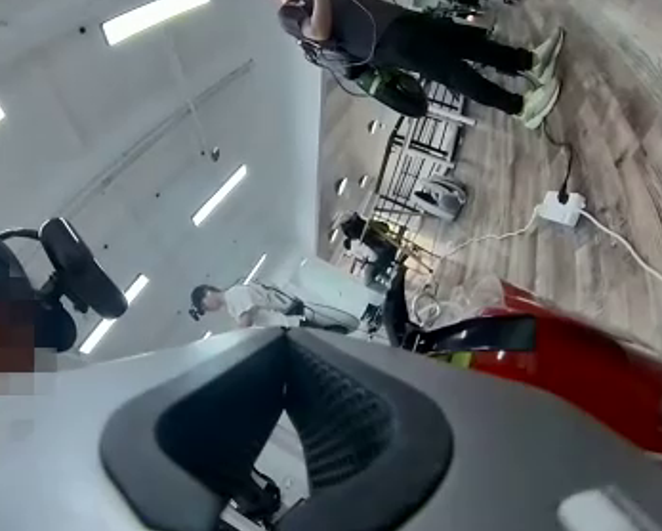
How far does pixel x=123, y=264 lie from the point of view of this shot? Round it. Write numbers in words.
Three hundred fifty-seven centimetres.
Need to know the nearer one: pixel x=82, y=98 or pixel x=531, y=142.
Pixel x=531, y=142.
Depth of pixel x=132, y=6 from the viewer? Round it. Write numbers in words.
One hundred fifty-seven centimetres.
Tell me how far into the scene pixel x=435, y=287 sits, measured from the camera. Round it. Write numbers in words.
Two hundred nineteen centimetres.
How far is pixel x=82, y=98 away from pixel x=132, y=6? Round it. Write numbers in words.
One hundred three centimetres.
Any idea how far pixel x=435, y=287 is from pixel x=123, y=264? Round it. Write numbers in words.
Three hundred ninety-eight centimetres.
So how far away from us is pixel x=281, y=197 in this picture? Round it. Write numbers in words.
Five hundred ninety-seven centimetres.
